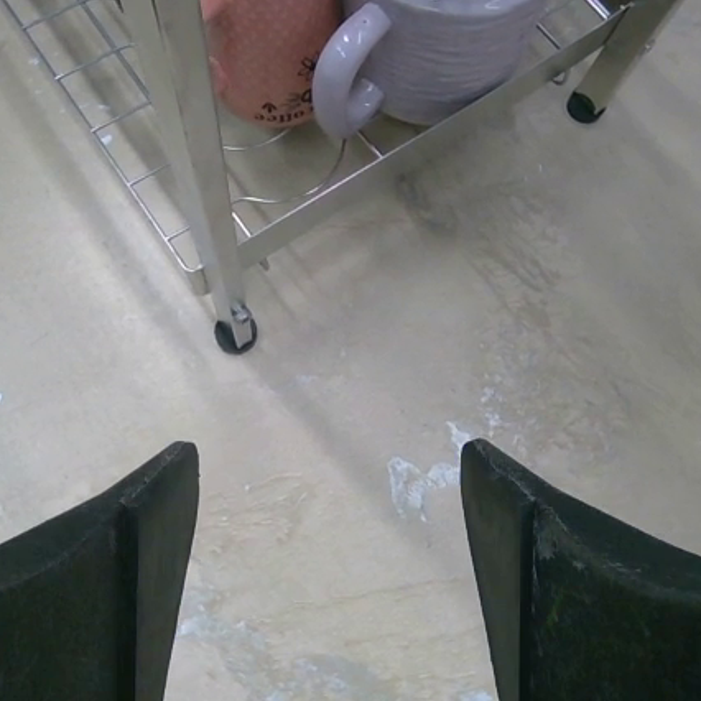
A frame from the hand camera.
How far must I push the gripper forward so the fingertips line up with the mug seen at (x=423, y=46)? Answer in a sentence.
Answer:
Moving straight along its axis, the tool tip reaches the level of the mug seen at (x=423, y=46) after 21 cm.
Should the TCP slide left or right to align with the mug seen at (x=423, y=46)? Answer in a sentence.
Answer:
To bring the tool in line with the mug seen at (x=423, y=46), nudge it right.
